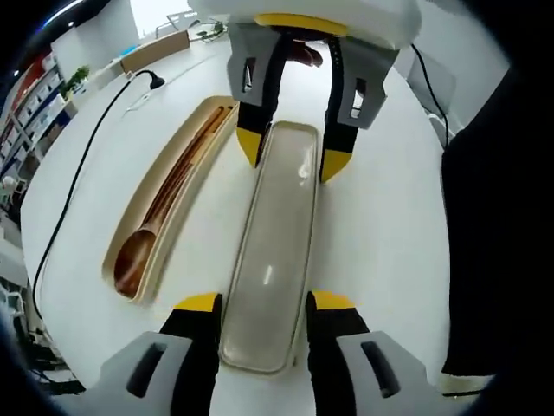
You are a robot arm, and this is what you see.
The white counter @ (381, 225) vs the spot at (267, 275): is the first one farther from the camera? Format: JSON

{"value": true}

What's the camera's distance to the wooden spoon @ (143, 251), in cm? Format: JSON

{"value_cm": 11.5}

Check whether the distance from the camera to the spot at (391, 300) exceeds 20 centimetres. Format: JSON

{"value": false}

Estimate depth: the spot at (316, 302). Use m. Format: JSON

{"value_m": 0.090}

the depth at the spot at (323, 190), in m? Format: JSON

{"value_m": 0.158}

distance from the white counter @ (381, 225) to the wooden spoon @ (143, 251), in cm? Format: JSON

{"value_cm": 20.2}

